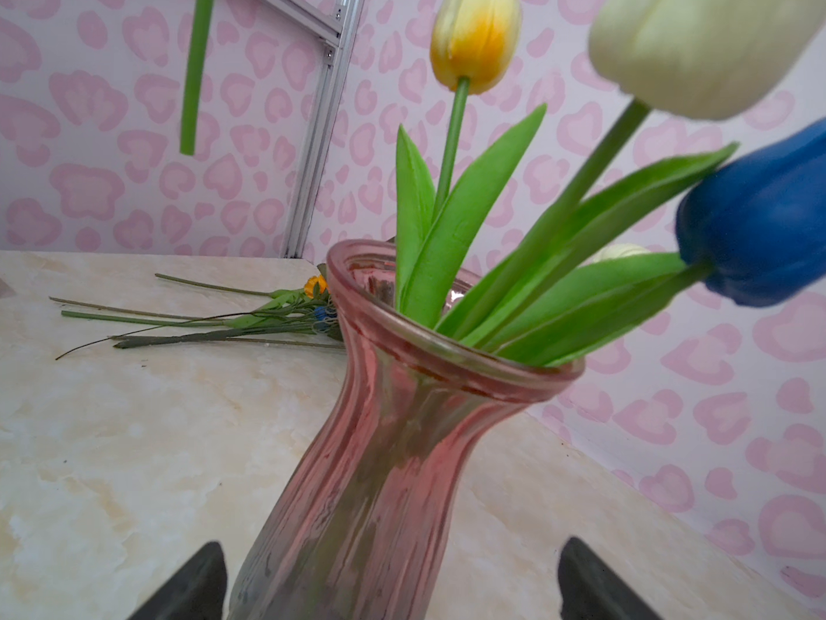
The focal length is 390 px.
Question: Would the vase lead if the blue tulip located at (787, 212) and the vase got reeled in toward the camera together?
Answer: No

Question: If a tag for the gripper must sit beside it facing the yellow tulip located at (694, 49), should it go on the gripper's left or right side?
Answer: Right

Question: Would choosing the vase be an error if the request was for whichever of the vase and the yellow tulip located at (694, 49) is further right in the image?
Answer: Yes

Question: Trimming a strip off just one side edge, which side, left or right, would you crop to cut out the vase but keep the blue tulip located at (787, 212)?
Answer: Left

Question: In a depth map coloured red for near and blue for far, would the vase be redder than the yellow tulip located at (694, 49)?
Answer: No

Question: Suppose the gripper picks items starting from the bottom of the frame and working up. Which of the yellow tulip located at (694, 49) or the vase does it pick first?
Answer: The vase

